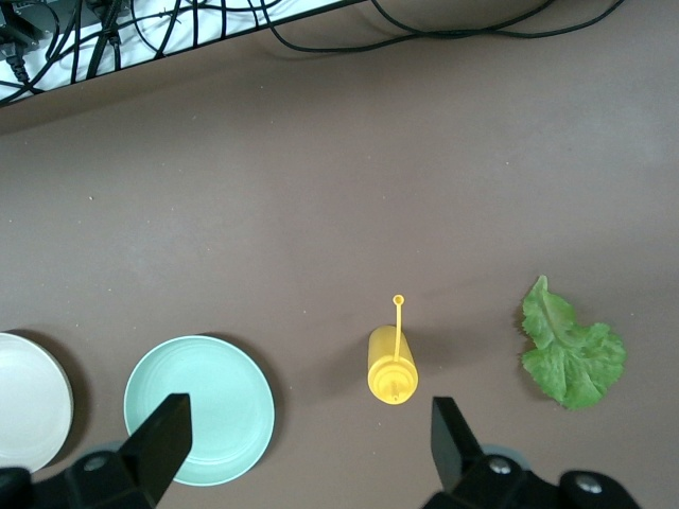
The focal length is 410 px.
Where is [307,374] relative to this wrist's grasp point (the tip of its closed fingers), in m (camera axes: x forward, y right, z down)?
(0.378, -0.036, 0.097)

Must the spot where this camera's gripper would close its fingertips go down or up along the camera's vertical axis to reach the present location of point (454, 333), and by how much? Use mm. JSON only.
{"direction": "down", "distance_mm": 40}

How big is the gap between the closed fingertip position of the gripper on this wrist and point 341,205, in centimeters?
38.5

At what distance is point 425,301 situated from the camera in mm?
527

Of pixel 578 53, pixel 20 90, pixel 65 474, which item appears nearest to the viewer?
pixel 65 474

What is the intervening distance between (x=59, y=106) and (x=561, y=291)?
70.2 centimetres

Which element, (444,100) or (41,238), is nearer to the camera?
(444,100)

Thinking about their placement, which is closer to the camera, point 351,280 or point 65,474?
point 65,474

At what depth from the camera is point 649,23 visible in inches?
19.49

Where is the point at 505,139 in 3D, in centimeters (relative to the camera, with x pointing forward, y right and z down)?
(51.1, 20.4, -14.6)

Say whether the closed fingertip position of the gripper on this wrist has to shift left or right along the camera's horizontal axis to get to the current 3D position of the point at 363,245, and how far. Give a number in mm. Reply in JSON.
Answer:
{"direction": "right", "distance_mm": 38}

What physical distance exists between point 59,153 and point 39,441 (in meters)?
0.391

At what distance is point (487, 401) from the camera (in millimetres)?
529

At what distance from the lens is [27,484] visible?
10.2 centimetres

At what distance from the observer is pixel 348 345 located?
536 millimetres

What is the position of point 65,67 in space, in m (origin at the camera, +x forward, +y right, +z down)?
(0.544, -0.371, -0.253)

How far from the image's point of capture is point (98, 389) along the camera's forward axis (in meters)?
0.560

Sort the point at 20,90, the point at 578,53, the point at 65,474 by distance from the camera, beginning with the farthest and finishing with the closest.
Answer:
the point at 20,90, the point at 578,53, the point at 65,474

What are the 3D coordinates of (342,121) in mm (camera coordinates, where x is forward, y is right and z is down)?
(523, 0, -172)

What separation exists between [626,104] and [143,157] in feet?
2.026

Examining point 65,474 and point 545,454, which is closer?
point 65,474

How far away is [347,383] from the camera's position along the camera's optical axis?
53.9 cm

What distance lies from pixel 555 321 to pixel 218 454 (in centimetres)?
47.0

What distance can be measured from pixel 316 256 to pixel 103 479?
438 millimetres

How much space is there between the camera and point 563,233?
1.682ft

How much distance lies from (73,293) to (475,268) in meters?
0.539

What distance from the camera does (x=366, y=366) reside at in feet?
1.759
